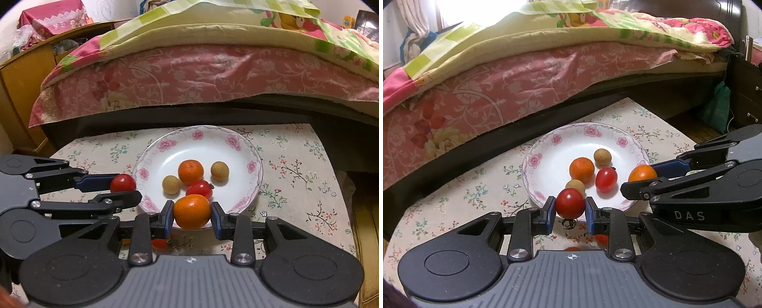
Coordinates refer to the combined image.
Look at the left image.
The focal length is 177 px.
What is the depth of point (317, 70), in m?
0.226
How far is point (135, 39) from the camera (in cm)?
26.2
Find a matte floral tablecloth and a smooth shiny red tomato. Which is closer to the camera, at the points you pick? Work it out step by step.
Matte floral tablecloth: pixel (296, 170), depth ≈ 24.6 cm
Smooth shiny red tomato: pixel (199, 188), depth ≈ 21.8 cm
Comparison: 21.8 < 24.6
Closer to the camera: smooth shiny red tomato
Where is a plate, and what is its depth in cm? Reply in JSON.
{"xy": [257, 166], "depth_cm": 22.7}
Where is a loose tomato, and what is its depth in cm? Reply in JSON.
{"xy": [161, 243], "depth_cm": 18.8}
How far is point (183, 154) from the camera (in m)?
0.296
